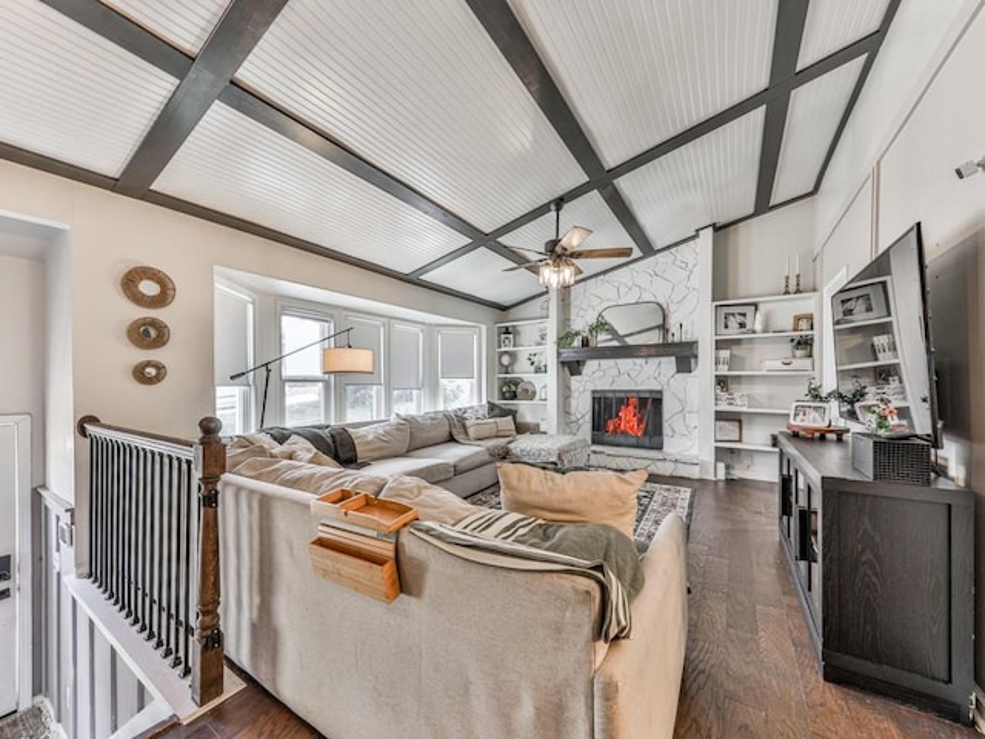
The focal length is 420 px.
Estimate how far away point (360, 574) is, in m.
1.197
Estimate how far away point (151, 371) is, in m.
2.758
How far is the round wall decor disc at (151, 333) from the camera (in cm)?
275.6
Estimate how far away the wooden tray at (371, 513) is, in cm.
125.7
